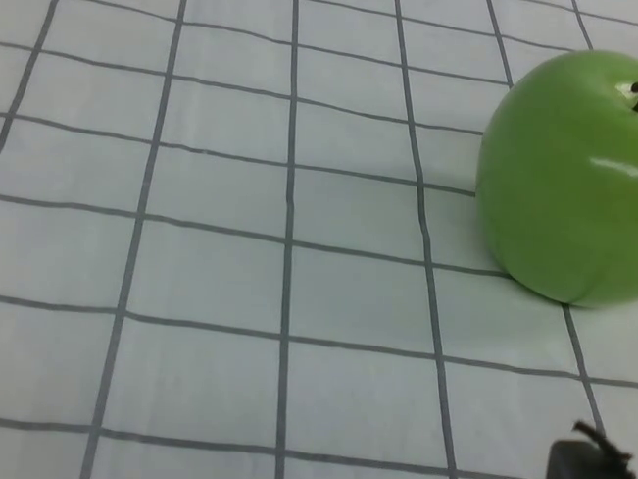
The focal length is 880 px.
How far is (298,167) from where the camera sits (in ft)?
1.041

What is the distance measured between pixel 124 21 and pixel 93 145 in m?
0.079

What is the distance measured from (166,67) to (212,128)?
3.8 cm

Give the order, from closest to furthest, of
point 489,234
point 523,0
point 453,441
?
point 453,441 → point 489,234 → point 523,0

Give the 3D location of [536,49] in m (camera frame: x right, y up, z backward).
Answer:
(0.101, 0.088, -0.416)

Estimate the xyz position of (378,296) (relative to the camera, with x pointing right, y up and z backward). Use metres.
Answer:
(0.019, -0.018, -0.281)

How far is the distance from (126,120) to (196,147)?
27mm

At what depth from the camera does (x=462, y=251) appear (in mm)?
305

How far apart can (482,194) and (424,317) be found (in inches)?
1.77

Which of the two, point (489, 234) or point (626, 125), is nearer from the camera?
point (626, 125)

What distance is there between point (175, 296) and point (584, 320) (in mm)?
135

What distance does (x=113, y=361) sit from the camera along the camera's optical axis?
241mm

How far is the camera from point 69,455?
0.218 metres

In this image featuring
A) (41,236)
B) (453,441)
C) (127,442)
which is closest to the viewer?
(127,442)

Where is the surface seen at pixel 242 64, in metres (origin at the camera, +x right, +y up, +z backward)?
(-0.030, 0.069, -0.355)

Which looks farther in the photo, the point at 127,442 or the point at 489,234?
the point at 489,234

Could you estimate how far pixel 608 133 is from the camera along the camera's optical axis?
0.257m

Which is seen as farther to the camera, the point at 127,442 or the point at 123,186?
the point at 123,186

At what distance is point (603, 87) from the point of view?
267mm

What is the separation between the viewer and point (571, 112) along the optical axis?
0.860 ft

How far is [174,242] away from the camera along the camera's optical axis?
0.278 metres

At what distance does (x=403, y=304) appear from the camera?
0.920 ft

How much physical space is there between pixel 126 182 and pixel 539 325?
0.143 metres
